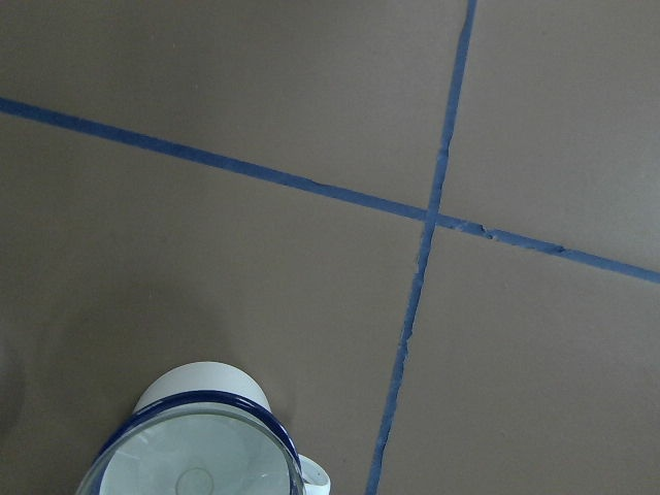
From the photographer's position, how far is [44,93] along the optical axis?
325mm

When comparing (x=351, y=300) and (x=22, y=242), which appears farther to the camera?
(x=351, y=300)

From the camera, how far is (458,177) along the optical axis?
1.330 feet

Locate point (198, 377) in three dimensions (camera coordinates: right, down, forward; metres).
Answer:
(-0.090, 0.088, 0.327)

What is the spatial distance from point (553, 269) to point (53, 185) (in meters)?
0.407

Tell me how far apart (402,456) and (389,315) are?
11.7 centimetres

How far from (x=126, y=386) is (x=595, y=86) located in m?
0.475

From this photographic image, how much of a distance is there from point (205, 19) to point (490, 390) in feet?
1.237

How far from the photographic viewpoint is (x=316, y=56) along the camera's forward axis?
0.376m

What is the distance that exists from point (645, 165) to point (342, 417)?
36.7 centimetres

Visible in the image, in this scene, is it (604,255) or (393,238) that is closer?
(393,238)

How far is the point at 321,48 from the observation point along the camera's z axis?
1.237 ft

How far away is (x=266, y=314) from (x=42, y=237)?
0.533ft

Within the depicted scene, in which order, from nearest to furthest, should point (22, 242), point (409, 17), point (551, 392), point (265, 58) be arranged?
1. point (22, 242)
2. point (265, 58)
3. point (409, 17)
4. point (551, 392)

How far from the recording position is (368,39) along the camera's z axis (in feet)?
1.271

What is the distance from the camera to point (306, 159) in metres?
0.372

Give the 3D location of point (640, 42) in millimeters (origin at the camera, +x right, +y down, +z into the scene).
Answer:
(299, -199, 457)

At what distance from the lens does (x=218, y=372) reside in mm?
336

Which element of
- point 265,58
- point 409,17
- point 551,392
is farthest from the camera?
point 551,392

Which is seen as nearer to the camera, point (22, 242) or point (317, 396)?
point (22, 242)

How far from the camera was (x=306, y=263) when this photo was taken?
1.221 ft

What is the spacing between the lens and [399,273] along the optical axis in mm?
392

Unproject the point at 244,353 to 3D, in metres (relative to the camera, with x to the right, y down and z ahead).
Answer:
(-0.064, 0.078, 0.360)
